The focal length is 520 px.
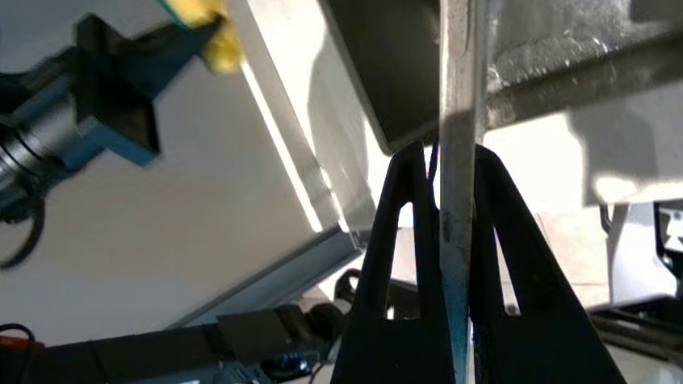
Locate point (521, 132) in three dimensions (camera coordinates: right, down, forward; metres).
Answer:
(0.180, -0.059, 0.502)

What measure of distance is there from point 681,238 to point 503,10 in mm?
747

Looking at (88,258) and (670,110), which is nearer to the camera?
(670,110)

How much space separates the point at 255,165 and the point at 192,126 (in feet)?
0.378

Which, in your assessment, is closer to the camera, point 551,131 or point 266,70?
point 551,131

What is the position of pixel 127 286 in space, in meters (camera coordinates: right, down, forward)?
(-0.293, 0.130, 0.755)

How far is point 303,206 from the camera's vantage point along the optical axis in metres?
0.888

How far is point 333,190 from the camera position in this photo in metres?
0.843

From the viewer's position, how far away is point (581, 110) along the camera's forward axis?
1.453 feet

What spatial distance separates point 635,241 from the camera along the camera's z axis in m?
1.148

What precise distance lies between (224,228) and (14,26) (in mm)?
397

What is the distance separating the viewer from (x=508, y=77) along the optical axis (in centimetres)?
75.0

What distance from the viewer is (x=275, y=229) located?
0.871m

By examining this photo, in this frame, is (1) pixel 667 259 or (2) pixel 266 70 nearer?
(2) pixel 266 70

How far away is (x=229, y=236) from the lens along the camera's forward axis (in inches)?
32.75

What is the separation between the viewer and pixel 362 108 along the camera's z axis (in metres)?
0.702

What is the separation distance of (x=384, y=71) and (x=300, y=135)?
0.202 meters
